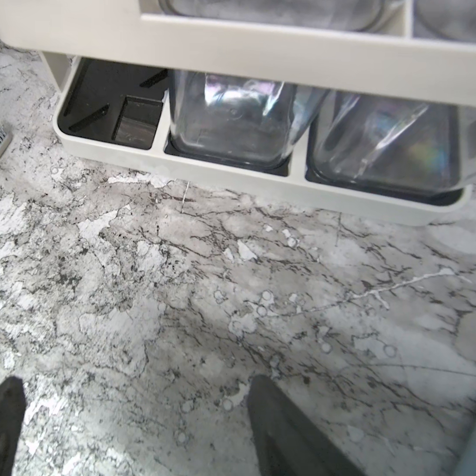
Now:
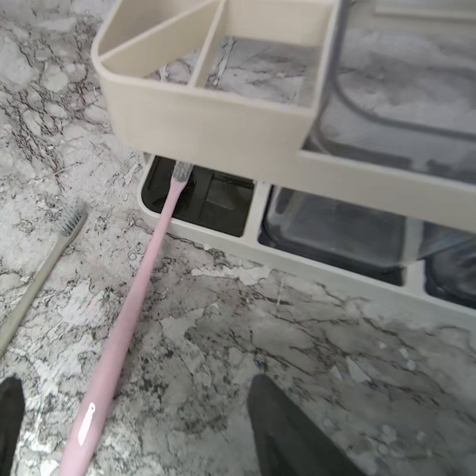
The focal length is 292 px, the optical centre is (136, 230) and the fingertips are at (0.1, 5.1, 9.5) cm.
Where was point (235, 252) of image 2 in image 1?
[143, 163]
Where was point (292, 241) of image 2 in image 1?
[194, 148]
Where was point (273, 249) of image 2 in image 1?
[176, 157]
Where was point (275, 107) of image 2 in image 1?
out of view
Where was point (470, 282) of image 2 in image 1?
[340, 164]
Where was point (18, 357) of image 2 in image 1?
out of view
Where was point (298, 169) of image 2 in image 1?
[144, 35]
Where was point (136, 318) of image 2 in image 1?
[56, 223]
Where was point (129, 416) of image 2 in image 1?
[45, 306]
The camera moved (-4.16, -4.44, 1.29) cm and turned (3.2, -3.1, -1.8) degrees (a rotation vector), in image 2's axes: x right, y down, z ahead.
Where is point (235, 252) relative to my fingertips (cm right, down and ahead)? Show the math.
In image 1: (143, 163)
Lens distortion: small, but non-square pixels can throw off triangulation
Depth ≈ 17.3 cm
Right of the camera = (x - centre x) · depth / focal length = (235 - 136) · 17.3 / 292 = 5.9 cm
Down from the camera = (y - centre y) · depth / focal length = (252 - 230) · 17.3 / 292 = 1.3 cm
From the fingertips = (right, down, depth) - fingertips = (5.9, 1.3, 17.3) - (0.1, 5.1, 9.5) = (5.8, -3.8, 7.8) cm
Between the fingers? no
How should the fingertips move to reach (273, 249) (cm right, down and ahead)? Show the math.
In image 1: (176, 157)
Lens distortion: small, but non-square pixels can throw off triangulation
Depth ≈ 15.6 cm
Right of the camera = (x - centre x) · depth / focal length = (273 - 136) · 15.6 / 292 = 7.3 cm
Down from the camera = (y - centre y) · depth / focal length = (249 - 230) · 15.6 / 292 = 1.0 cm
From the fingertips = (right, down, depth) - fingertips = (7.3, 1.0, 15.6) - (0.1, 5.1, 9.5) = (7.2, -4.1, 6.1) cm
Between the fingers? no
